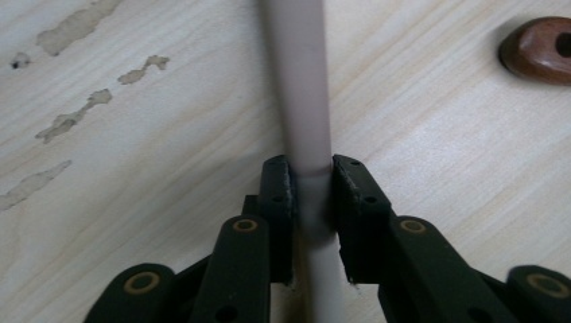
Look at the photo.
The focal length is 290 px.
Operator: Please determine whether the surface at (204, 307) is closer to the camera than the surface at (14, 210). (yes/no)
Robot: Yes
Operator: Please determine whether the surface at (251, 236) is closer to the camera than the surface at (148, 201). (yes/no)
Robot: Yes
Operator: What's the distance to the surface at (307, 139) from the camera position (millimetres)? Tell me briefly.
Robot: About 88 mm from the camera.
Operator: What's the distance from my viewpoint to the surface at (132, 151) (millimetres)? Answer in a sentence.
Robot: It's roughly 103 mm from the lens.
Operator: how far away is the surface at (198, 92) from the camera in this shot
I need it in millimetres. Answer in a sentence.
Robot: Its depth is about 104 mm.
